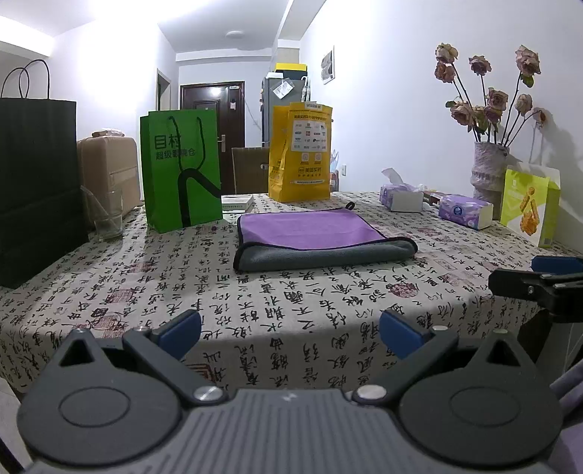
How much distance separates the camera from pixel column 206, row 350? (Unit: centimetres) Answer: 25.3 cm
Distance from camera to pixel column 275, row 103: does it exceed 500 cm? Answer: No
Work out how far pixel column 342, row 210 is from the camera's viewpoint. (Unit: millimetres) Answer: 728 mm
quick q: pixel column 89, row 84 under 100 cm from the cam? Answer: No
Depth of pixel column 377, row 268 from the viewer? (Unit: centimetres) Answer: 41.1 cm
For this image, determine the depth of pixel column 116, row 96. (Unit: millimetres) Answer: 2353 mm
